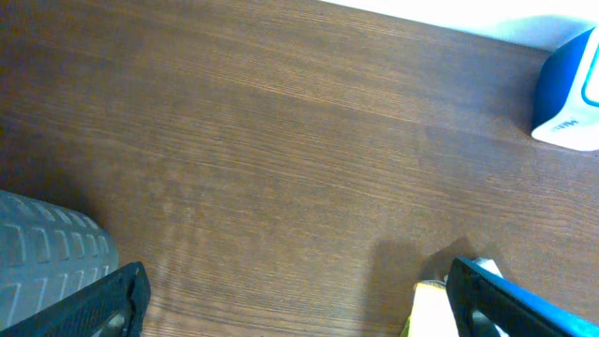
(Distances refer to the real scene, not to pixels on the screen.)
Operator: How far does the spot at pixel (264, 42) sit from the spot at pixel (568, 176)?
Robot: 0.431 meters
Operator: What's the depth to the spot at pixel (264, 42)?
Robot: 0.397 meters
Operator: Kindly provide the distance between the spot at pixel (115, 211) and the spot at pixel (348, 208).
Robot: 0.262 meters
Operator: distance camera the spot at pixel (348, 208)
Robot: 0.356 meters
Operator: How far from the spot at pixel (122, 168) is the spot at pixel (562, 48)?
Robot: 0.558 meters
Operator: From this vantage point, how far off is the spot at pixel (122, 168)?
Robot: 0.346 meters
